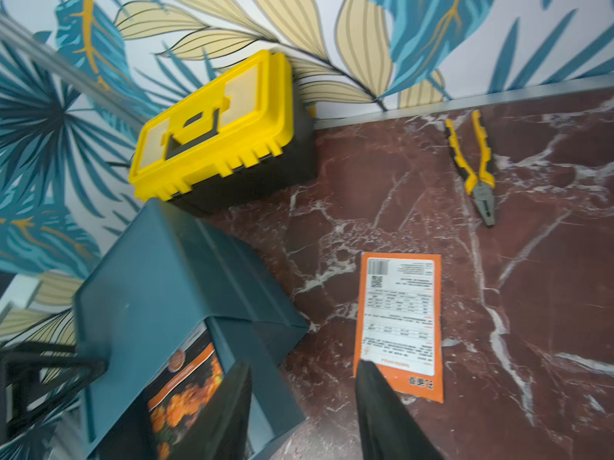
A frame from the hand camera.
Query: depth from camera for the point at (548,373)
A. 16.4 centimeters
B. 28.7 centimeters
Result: B
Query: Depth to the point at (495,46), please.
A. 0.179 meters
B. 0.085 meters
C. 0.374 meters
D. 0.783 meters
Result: C
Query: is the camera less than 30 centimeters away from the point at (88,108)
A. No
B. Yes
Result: A
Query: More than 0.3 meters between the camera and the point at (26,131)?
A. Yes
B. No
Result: A
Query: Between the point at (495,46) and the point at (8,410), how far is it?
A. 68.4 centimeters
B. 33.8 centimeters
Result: A
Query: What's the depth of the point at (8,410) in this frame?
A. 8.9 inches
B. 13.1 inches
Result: A
